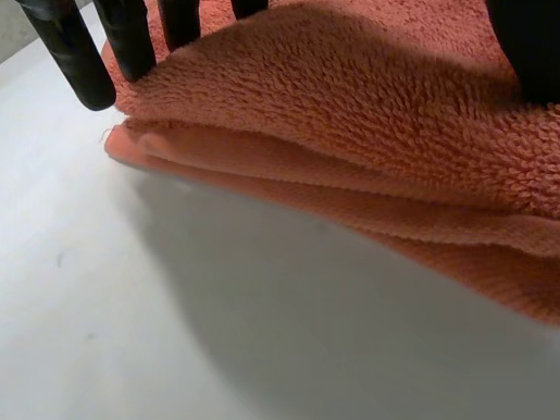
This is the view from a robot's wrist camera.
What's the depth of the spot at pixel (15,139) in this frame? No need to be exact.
About 290 mm.

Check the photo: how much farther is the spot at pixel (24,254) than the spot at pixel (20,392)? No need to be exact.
Looks like 49 mm.

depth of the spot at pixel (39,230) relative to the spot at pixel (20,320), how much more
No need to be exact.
by 35 mm

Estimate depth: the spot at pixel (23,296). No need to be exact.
About 171 mm.

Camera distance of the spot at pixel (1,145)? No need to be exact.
295 mm.

